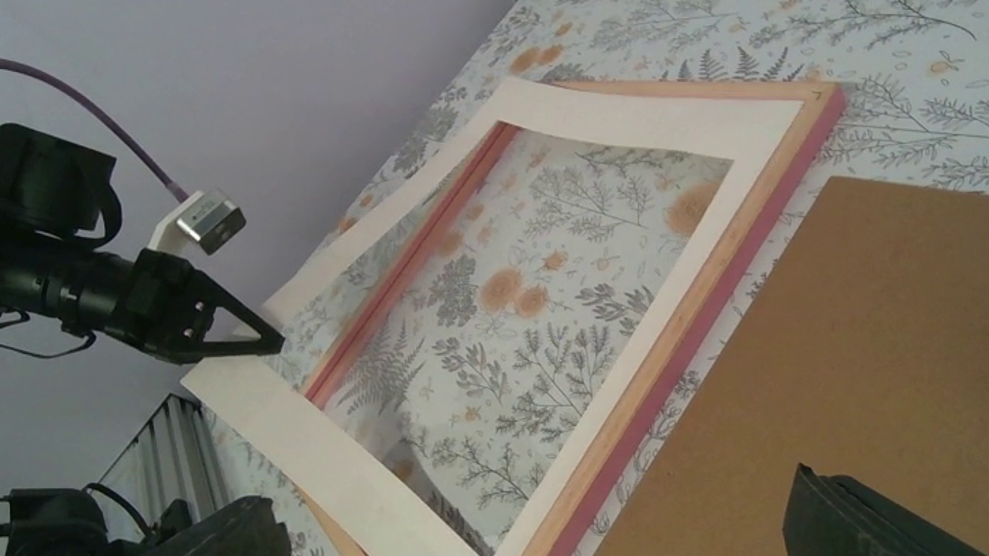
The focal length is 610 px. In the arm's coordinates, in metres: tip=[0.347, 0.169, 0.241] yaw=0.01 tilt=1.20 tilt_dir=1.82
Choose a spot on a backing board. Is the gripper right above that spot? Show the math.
Backing board: pixel (912, 350)
Where the gripper would land: below the picture
Gap right in the picture ≈ 0.075 m
Gap up in the picture ≈ 0.138 m
Picture right, in the arm's axes = (cos(yaw), sin(yaw)) = (cos(0.01), sin(0.01)) = (1.000, 0.010)
Picture up, in the arm's axes = (-sin(yaw), cos(yaw)) = (-0.010, 1.000)
Move = gap right × picture right + gap up × picture up = 0.075 × (1.000, 0.010) + 0.138 × (-0.010, 1.000) = (0.074, 0.139) m
Target = tip + move = (0.347, 0.169) + (0.074, 0.139) = (0.421, 0.308) m
Distance to move = √(0.074² + 0.139²) = 0.157 m
Lined up (within 0.02 m)? 0.157 ≥ 0.02, so no
